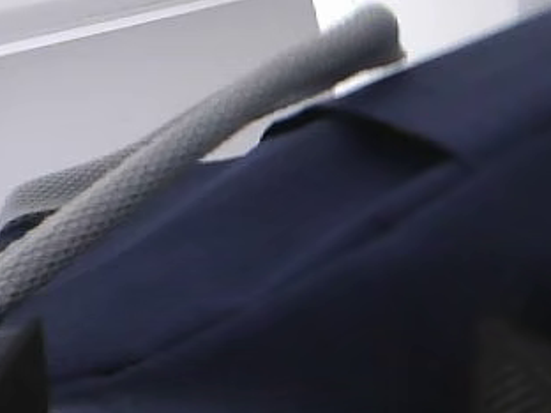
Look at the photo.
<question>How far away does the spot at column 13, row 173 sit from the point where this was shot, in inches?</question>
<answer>49.3 inches.</answer>
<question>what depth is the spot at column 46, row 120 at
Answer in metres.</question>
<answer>1.264 metres.</answer>
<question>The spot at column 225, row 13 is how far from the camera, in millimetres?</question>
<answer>1292 millimetres.</answer>
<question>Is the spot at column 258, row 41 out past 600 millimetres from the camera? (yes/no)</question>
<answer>Yes.</answer>
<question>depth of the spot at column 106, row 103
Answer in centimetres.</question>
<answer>127.2 centimetres.</answer>
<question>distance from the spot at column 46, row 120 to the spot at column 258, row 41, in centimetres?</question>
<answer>33.4 centimetres.</answer>
